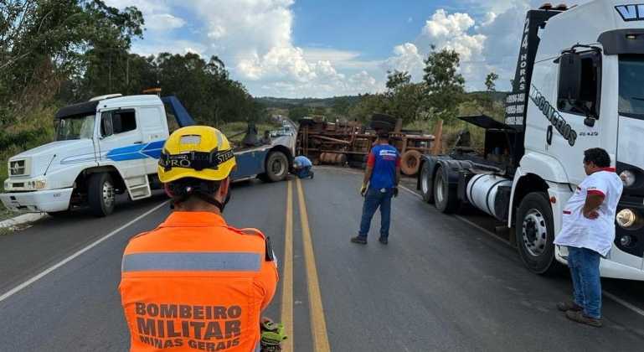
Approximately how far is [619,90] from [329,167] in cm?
1566

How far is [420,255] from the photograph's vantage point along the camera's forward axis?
6391mm

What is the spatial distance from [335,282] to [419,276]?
110cm

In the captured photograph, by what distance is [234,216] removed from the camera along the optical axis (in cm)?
900

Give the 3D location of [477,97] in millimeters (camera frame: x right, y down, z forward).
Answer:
(10067, -5060, 28156)

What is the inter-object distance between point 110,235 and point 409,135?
12520mm

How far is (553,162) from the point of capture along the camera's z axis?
5.34 meters

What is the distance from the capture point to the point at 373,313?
171 inches

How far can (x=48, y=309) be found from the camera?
4.58 metres

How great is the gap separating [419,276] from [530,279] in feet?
4.56

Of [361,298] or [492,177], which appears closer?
[361,298]

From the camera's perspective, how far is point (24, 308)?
4613mm

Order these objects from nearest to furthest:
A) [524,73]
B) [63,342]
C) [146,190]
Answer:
1. [63,342]
2. [524,73]
3. [146,190]

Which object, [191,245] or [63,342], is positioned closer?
[191,245]

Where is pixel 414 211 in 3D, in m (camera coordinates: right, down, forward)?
(2.11, 0.81, 9.87)

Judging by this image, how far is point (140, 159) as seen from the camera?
1053 cm

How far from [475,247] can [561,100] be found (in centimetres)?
269

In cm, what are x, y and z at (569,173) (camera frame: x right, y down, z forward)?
(285, -3, 501)

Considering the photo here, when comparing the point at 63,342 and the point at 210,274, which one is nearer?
the point at 210,274

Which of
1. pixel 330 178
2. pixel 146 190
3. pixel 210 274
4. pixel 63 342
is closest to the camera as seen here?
pixel 210 274

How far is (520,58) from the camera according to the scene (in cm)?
671

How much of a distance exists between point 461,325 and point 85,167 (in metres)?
8.55

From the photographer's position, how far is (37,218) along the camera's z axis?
977cm
